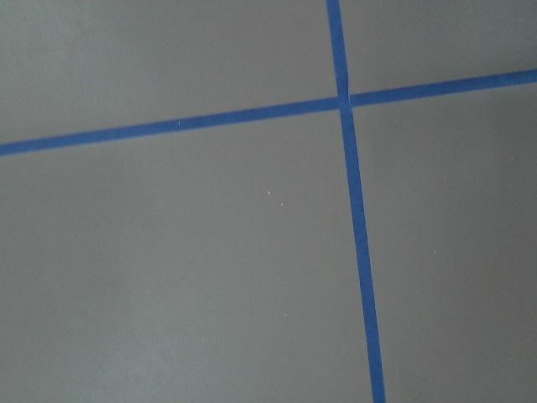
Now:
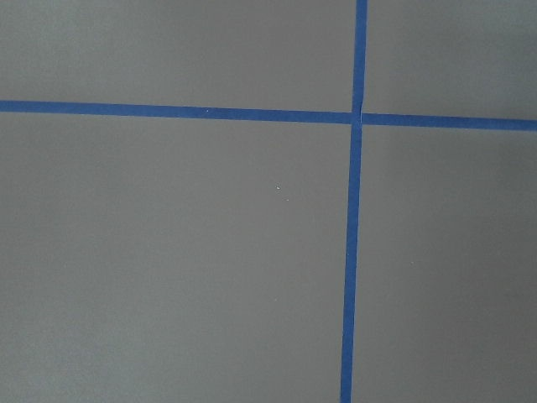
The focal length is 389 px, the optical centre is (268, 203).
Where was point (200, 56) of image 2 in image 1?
[163, 65]
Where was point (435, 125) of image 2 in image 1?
[435, 93]
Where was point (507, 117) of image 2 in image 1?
[519, 70]
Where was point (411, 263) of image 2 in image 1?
[433, 253]
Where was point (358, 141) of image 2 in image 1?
[350, 127]
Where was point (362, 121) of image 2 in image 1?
[352, 103]
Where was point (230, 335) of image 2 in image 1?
[244, 360]
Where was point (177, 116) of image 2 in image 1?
[149, 134]
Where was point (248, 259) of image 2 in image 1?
[250, 275]
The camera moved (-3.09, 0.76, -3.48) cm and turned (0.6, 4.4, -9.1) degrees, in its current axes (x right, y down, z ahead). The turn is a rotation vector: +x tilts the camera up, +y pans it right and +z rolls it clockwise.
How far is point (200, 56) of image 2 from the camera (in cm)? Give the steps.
In image 1: (163, 65)
Lens distortion: small
Corrected for the turn = (163, 65) rotated by (-0.6, -4.4, 9.1) degrees = (154, 49)
Shift in x = 154 - 200 = -46 px
Pixels from centre = 154 - 268 = -114 px
Depth = (focal length * move right - pixels from centre * move ahead) / shift = (389 * (-3.09) - (-114) * (-3.48)) / (-46) = (-1202.01 - 396.72) / (-46) = -1598.73 / (-46) = 34.8 cm
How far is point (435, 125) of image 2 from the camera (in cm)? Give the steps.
In image 1: (435, 93)
Lens distortion: small
Corrected for the turn = (435, 93) rotated by (-0.6, -4.4, 9.1) degrees = (415, 125)
Shift in x = 415 - 435 = -20 px
Pixels from centre = 415 - 268 = 147 px
Depth = (focal length * move right - pixels from centre * move ahead) / shift = (389 * (-3.09) - 147 * (-3.48)) / (-20) = (-1202.01 - (-511.56)) / (-20) = -690.45 / (-20) = 34.5 cm
